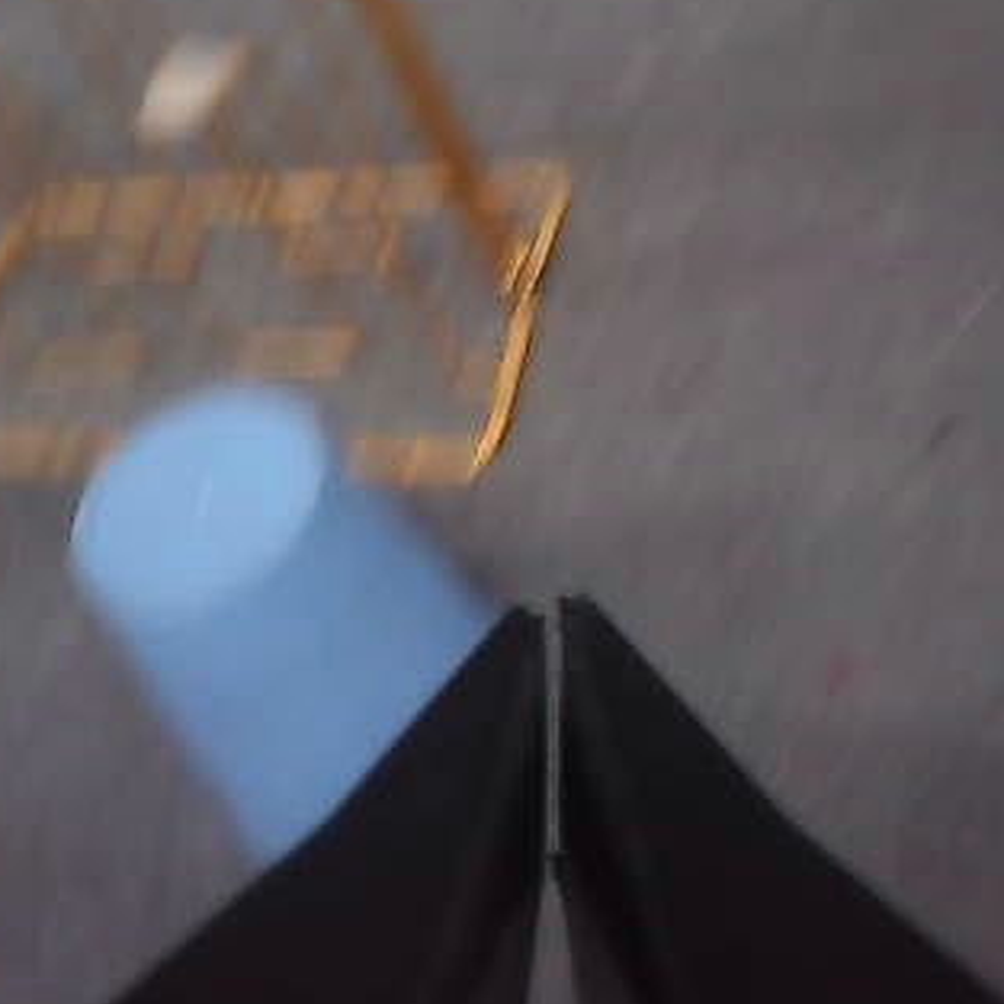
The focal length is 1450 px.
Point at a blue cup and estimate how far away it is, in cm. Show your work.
Position in the image: (280, 607)
Edges: (148, 699), (375, 491)
Apparent size = √((375 − 148)² + (699 − 491)²) = 308 px
Physical size ≈ 6.6 cm
Distance = focal length × physical size ÷ apparent size = 1450 × 6.6 ÷ 308 = 31.1 cm
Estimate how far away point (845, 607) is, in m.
0.374
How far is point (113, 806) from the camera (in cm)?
39.2
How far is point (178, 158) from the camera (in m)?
0.595
